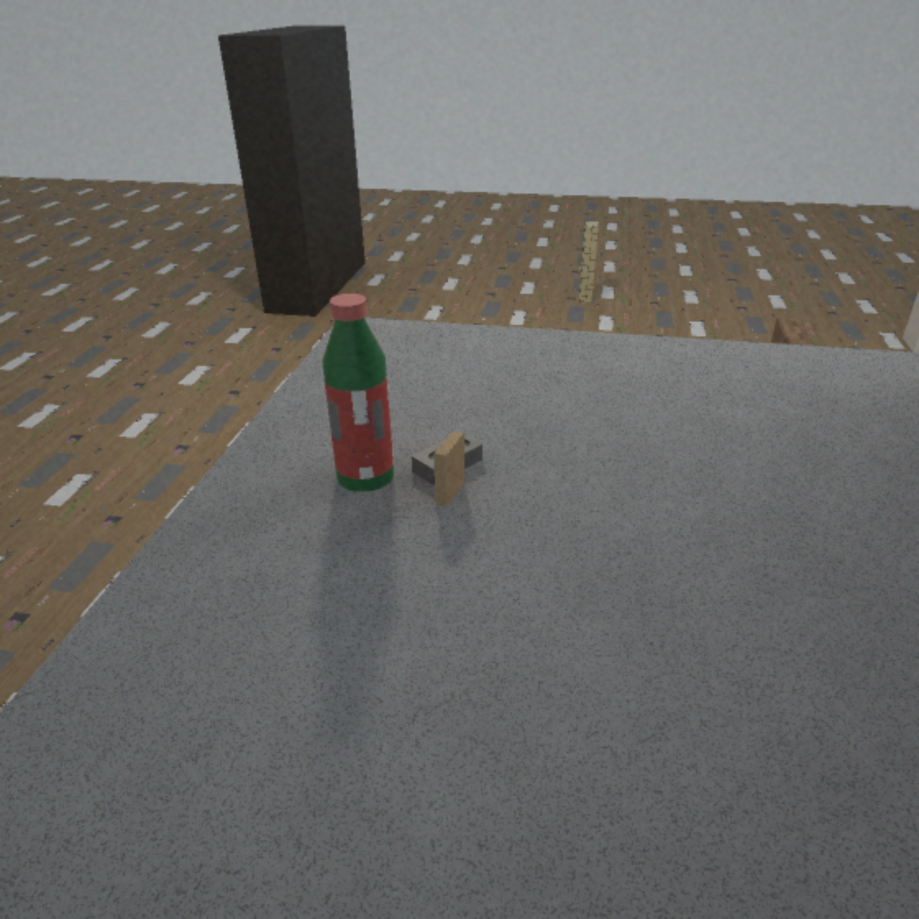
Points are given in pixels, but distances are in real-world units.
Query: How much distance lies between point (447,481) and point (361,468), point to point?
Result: 3.3 inches
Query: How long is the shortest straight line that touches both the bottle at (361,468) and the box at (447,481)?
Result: 2.2 inches
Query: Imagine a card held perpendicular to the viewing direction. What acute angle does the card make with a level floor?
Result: 57 degrees
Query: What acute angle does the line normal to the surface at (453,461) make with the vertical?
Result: 90 degrees
